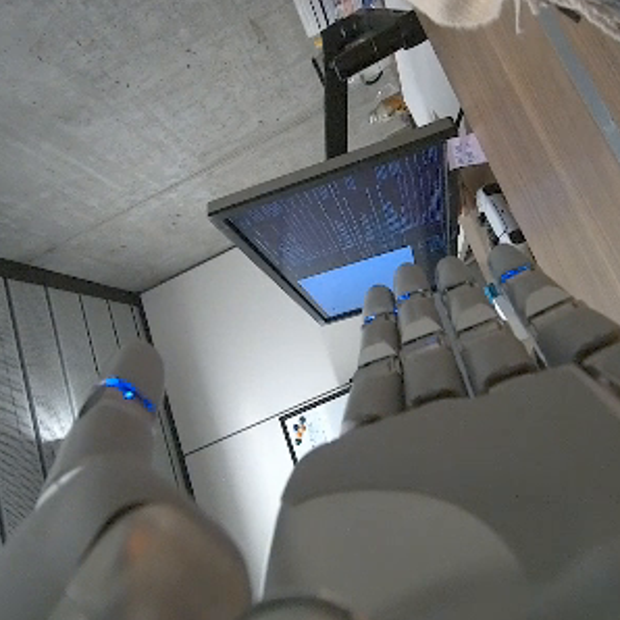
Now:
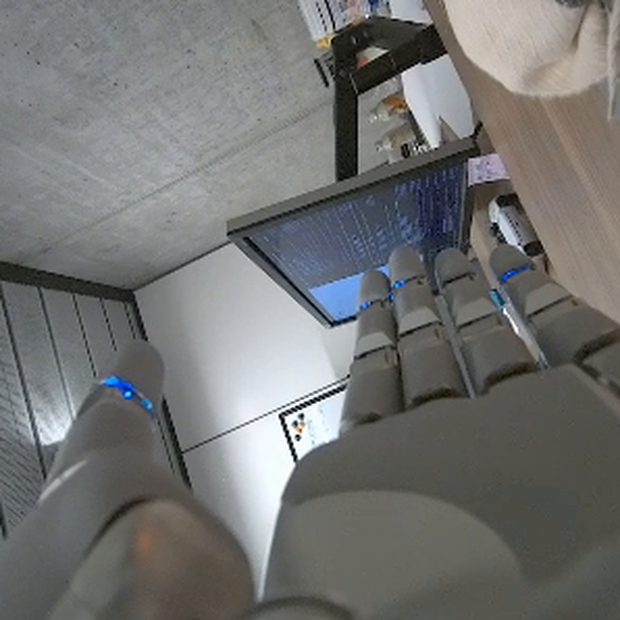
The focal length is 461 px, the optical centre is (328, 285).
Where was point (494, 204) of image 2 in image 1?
[481, 194]
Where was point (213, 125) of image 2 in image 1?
[215, 126]
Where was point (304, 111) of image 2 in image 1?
[306, 113]
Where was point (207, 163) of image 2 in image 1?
[210, 164]
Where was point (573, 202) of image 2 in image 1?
[538, 169]
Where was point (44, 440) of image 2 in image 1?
[45, 441]
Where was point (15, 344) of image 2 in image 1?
[20, 343]
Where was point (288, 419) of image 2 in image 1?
[288, 422]
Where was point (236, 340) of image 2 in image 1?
[239, 343]
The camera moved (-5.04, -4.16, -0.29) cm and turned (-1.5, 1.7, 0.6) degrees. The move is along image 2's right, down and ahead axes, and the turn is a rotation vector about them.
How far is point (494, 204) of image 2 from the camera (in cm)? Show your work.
Same point in image 1: (481, 194)
Lens distortion: small, but non-square pixels can throw off triangulation
Depth ≈ 81.5 cm
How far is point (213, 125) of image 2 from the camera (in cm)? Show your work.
Same point in image 1: (215, 126)
Lens distortion: small, but non-square pixels can throw off triangulation
Depth ≈ 158.6 cm
